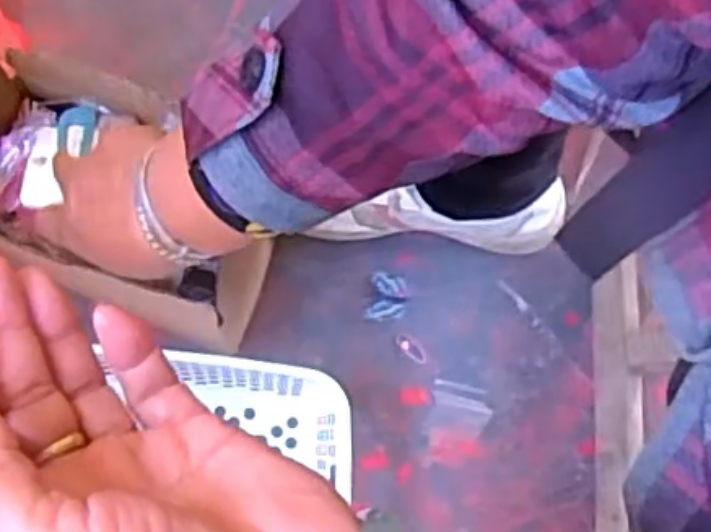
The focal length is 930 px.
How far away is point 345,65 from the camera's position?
0.34 metres

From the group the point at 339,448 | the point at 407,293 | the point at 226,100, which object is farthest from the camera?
the point at 407,293

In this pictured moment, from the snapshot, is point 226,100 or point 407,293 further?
point 407,293

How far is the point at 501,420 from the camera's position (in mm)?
732

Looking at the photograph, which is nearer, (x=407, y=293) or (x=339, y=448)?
(x=339, y=448)

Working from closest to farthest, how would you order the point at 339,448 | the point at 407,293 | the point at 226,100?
1. the point at 226,100
2. the point at 339,448
3. the point at 407,293

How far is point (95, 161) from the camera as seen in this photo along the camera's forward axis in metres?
0.49

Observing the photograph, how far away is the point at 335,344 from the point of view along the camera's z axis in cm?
72.7

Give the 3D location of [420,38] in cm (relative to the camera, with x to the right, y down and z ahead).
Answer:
(2.1, -7.6, 31.8)

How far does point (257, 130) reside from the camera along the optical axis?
14.76 inches

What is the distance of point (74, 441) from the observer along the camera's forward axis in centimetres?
25.1

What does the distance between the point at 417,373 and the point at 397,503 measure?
10.0 cm

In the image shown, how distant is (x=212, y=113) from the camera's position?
15.05 inches

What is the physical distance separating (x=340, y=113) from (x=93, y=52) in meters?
0.47

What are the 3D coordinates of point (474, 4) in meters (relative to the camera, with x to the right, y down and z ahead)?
(0.037, -0.084, 0.306)

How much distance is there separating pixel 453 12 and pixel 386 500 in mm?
482

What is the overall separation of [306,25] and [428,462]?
1.464 ft

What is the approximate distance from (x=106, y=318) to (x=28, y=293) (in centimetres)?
2.3

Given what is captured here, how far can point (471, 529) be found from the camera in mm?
718

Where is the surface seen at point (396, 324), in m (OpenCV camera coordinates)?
(0.031, 0.046, 0.736)

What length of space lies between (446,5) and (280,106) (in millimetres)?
90

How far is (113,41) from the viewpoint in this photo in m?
0.77
